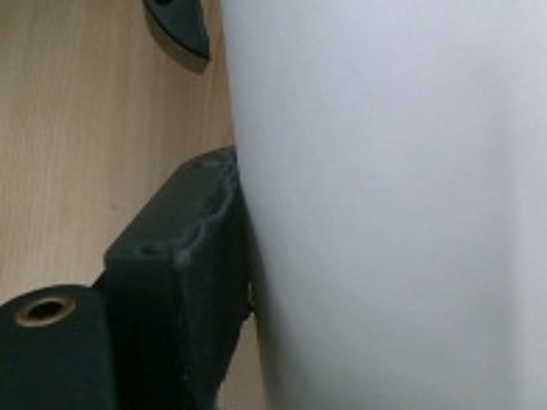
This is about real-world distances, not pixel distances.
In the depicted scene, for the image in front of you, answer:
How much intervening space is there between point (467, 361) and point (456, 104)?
3.0cm

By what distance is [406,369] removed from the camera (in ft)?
0.239

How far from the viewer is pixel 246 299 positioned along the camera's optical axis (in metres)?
0.091

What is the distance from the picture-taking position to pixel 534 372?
6.9 centimetres

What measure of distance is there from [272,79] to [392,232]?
24 millimetres

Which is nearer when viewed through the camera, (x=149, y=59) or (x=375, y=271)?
(x=375, y=271)

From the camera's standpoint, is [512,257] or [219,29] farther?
[219,29]

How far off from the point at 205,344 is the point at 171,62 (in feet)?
0.756

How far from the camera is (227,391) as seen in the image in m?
0.206

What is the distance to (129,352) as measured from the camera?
7.4 centimetres

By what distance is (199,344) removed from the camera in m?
0.075

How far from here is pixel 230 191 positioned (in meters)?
0.086

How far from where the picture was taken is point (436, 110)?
6.6cm

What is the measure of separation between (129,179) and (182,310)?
0.642 ft

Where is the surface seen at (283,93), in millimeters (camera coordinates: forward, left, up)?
(75, -1, 14)

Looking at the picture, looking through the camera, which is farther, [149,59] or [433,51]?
[149,59]

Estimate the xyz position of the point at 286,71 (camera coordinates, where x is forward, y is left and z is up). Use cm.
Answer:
(7.4, -0.2, 1.6)

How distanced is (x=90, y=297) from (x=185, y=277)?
1.1cm

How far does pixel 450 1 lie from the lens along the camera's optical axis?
0.206 feet

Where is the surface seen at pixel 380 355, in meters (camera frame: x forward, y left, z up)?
(0.074, -0.013, -0.018)
